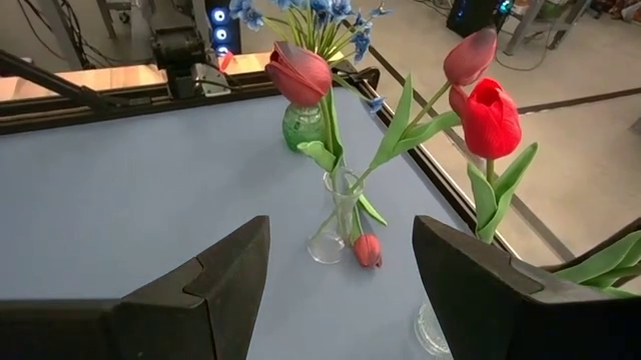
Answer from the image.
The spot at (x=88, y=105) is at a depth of 580 millimetres.
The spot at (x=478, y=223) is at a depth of 253 millimetres.
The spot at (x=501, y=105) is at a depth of 171 millimetres.
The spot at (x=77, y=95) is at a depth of 569 millimetres.
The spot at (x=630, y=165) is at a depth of 2041 millimetres.
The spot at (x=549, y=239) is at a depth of 1589 millimetres.
